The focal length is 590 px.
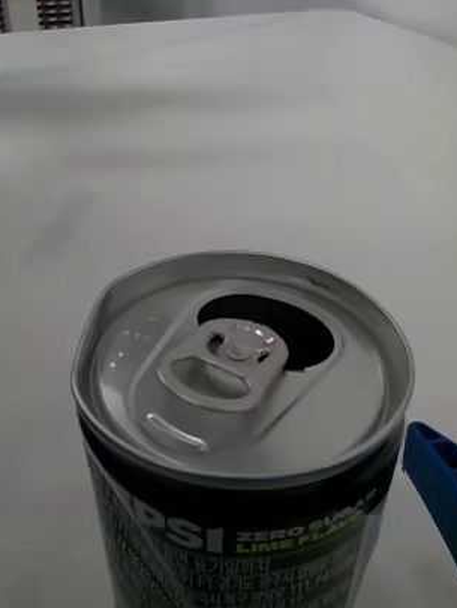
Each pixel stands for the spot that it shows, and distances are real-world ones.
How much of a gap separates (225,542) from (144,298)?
43 millimetres

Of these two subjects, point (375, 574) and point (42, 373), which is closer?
point (375, 574)

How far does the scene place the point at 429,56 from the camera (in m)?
0.655

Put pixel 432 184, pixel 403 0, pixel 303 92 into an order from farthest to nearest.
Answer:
pixel 403 0 > pixel 303 92 > pixel 432 184

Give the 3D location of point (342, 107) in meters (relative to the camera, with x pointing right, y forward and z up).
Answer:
(0.097, 0.504, 0.169)

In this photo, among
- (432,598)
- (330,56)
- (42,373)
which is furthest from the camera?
(330,56)

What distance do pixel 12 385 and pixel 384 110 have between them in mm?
400

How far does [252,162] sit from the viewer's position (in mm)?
403

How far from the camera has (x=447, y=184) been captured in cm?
38.2

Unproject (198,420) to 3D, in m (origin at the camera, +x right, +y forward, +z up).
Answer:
(-0.004, 0.081, -0.016)

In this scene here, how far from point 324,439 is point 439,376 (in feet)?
0.568

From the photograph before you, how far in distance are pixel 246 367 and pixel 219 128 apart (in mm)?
392

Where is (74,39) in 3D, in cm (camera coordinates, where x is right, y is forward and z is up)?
(-18.7, 68.9, 32.2)

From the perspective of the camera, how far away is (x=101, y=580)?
164 mm

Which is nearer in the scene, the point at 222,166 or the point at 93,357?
the point at 93,357

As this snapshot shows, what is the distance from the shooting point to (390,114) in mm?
492

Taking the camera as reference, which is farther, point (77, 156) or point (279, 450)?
point (77, 156)

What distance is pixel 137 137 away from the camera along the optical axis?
0.434 metres

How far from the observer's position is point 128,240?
31.2 cm

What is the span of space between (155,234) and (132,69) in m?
0.337

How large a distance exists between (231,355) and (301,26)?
2.538ft

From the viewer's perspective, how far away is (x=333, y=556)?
85 millimetres

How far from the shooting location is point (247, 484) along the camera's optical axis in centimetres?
7.3
